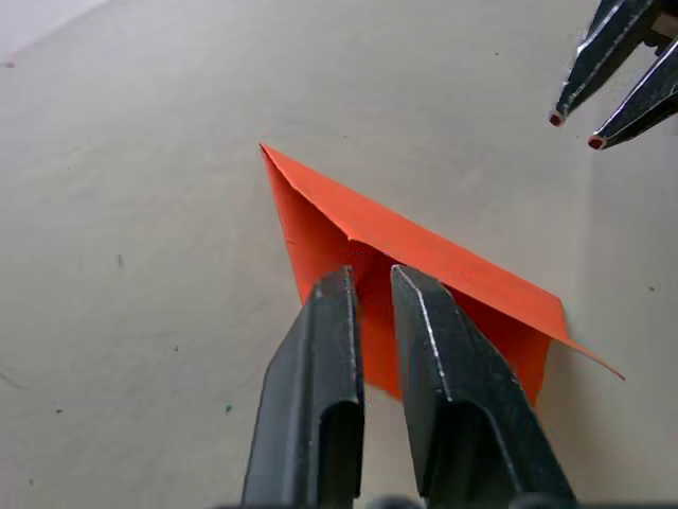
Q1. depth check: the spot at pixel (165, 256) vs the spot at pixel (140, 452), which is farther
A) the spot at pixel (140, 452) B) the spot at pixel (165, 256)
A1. B) the spot at pixel (165, 256)

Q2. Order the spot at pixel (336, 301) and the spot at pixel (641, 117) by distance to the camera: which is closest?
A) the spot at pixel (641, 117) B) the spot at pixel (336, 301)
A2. B) the spot at pixel (336, 301)

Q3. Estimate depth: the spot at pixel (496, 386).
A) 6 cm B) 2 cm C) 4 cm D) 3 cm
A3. A) 6 cm

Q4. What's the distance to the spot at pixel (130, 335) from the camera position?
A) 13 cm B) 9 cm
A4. A) 13 cm

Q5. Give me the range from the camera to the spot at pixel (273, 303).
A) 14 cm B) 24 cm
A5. A) 14 cm

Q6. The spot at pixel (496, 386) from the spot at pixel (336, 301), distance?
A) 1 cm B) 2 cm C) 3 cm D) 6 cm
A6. C) 3 cm

